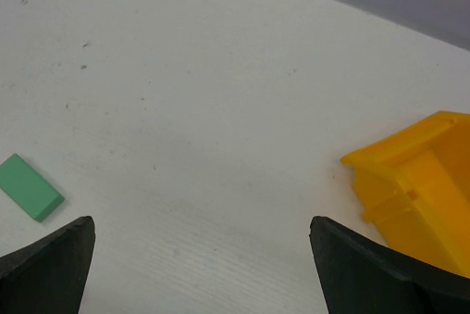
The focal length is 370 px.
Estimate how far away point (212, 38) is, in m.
0.383
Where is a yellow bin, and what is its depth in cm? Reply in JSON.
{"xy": [453, 221], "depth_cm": 34.2}
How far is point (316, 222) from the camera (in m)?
0.143
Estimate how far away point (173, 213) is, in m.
0.320
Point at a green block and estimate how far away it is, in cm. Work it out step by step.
Location: (15, 176)
Opposite edges: (1, 164), (52, 211)
Size in pixels = sqrt((52 - 1)^2 + (211 - 164)^2) = 69 px
Physical size: about 6.0 cm
Distance = focal length * physical size / size in pixels = 370 * 6.0 / 69 = 32.2 cm
